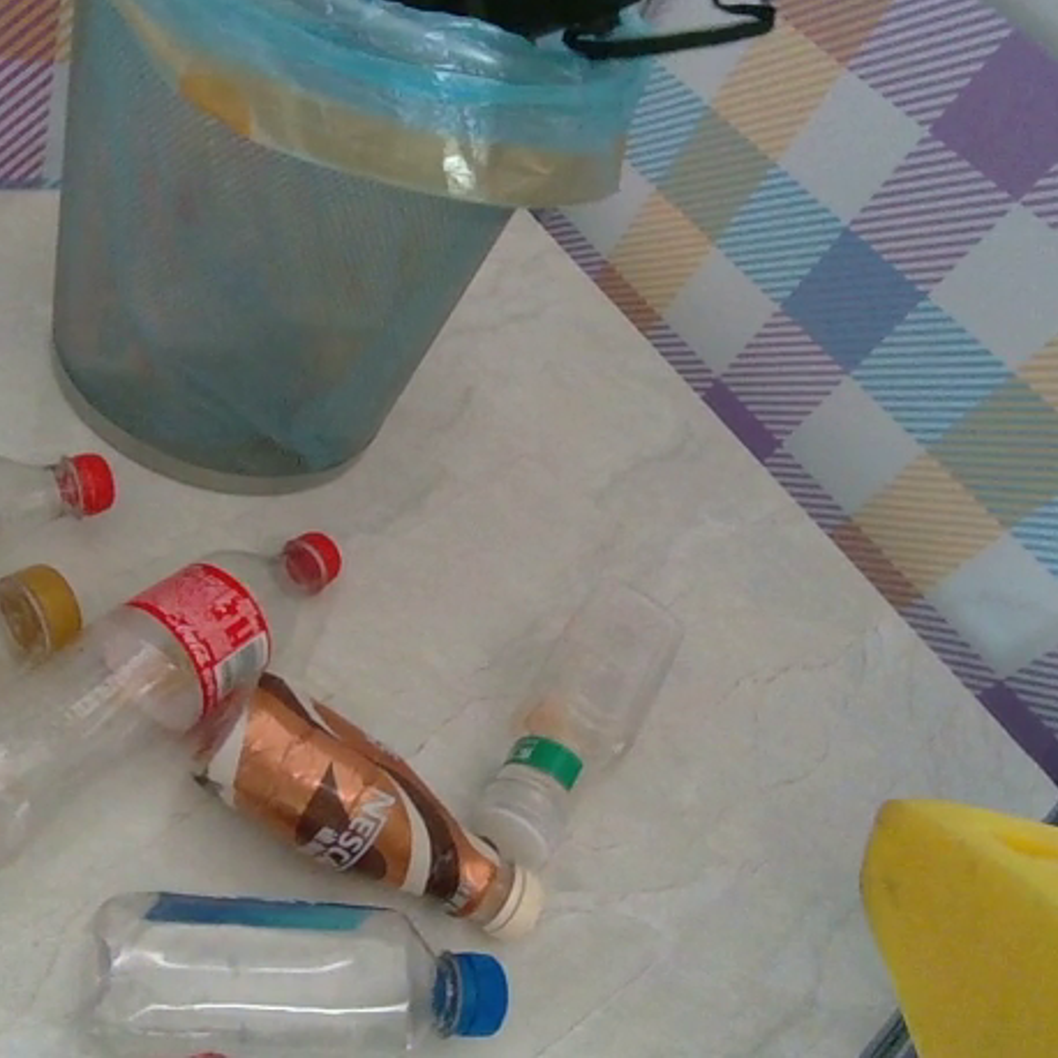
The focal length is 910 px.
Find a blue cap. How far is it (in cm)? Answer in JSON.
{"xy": [470, 999], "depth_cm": 35.7}
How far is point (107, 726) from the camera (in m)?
0.365
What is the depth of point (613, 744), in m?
0.455
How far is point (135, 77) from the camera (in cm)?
36.0
